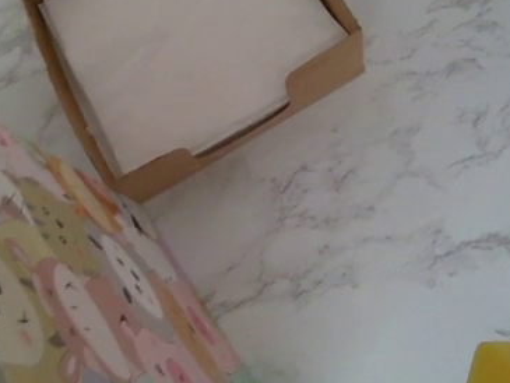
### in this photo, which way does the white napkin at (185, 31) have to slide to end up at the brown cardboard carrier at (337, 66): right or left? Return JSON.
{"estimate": "right"}

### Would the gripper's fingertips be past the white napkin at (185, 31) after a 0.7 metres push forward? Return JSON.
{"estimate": true}

